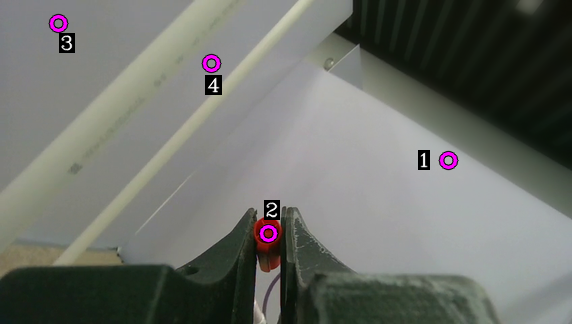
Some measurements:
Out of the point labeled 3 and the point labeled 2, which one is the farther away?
point labeled 3
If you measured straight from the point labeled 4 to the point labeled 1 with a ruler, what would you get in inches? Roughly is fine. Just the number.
27
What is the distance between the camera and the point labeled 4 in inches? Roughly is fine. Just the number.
31
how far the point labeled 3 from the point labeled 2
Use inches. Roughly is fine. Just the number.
24
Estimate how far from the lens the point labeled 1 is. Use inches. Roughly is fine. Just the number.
31
